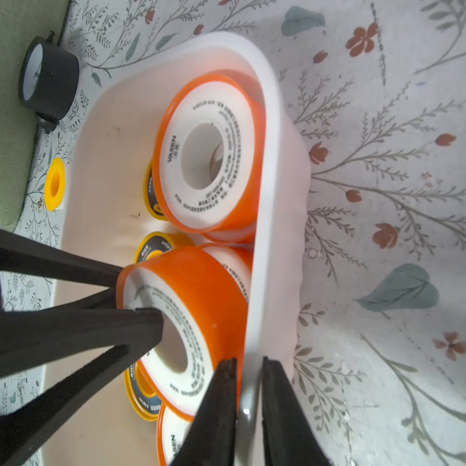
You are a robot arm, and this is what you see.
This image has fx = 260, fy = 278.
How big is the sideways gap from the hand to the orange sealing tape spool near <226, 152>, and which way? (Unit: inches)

left 0.4

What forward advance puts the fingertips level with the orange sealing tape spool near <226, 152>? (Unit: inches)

2.4

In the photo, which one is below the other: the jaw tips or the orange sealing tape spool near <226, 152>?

the jaw tips

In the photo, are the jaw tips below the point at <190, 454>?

no

